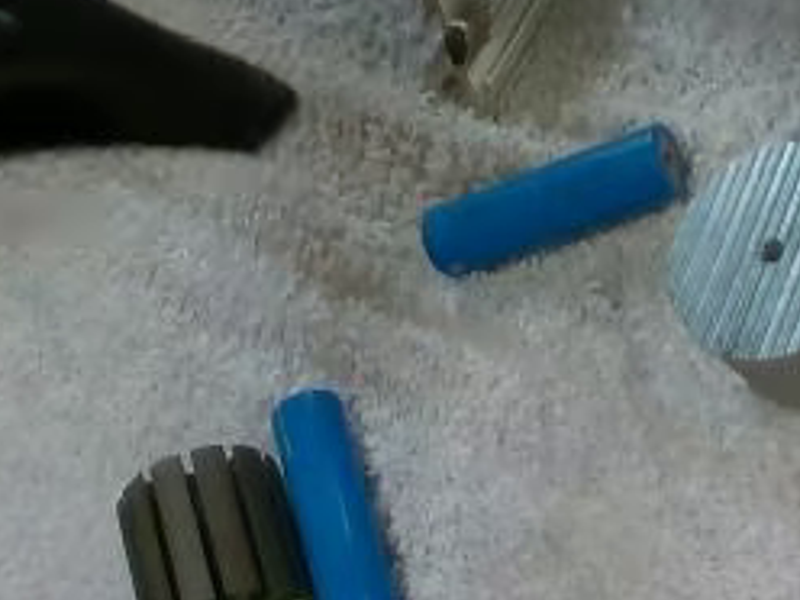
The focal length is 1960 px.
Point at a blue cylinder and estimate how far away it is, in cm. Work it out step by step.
Pixel: (637, 175)
Opposite edges: (426, 251), (686, 155)
Size in pixels = √((686 − 426)² + (251 − 155)²) = 277 px
Actual size ≈ 6.7 cm
Depth = focal length × actual size / size in pixels = 1960 × 6.7 / 277 = 47.4 cm
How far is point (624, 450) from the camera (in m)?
0.440
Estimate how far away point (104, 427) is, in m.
0.531
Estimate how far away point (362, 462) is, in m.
0.478
